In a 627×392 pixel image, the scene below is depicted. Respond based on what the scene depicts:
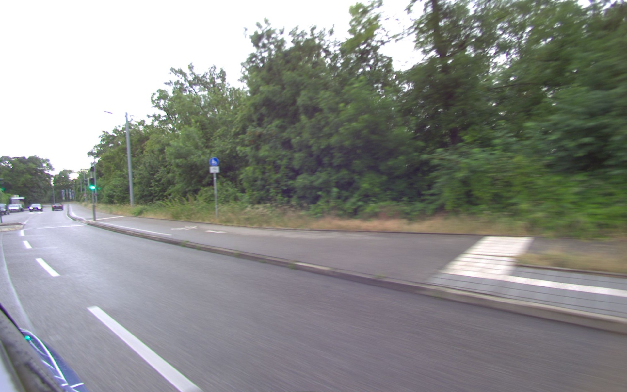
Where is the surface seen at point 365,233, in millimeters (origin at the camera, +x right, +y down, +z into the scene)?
(1678, 1099, 9575)

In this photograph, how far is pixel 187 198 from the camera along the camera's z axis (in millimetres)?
21228

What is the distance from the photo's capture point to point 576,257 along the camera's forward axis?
512cm

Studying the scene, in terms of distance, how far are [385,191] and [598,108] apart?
6.73 meters

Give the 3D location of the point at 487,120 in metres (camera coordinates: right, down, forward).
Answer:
(8.39, -3.40, 15.29)

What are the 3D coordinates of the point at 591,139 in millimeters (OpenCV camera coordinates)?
(6818, -1298, 7863)

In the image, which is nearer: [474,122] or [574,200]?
[574,200]

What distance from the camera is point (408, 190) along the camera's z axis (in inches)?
558

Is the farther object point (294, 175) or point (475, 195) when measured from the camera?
point (294, 175)

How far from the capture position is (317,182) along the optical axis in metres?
12.8

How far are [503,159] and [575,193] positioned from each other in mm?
2083

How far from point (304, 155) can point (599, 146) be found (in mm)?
9281

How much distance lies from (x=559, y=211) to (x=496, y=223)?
1.38 metres

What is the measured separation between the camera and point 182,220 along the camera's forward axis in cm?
1766

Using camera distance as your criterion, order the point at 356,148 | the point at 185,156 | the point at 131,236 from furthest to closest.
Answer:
the point at 185,156
the point at 131,236
the point at 356,148

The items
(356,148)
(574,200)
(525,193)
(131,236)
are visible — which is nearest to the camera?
(574,200)

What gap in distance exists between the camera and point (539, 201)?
8356mm

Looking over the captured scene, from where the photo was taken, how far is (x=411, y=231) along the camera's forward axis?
9191 millimetres

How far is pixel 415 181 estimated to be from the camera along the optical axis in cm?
1454

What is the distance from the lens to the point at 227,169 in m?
21.9

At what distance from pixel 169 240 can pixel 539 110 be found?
49.7 feet

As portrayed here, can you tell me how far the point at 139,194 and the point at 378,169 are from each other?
24.7 metres

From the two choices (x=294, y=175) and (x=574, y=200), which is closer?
(x=574, y=200)
